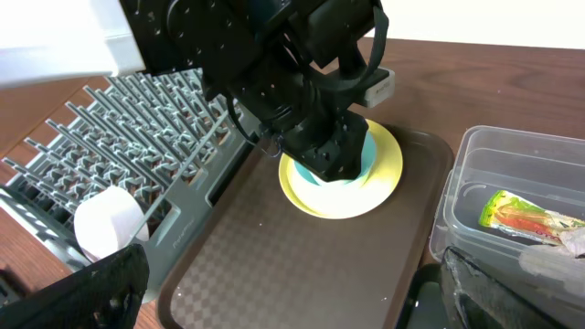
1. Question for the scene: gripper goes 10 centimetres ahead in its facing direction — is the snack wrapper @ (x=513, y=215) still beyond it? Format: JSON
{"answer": true}
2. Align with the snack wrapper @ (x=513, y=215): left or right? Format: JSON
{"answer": "right"}
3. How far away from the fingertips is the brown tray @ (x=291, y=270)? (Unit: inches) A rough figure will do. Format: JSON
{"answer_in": 12}
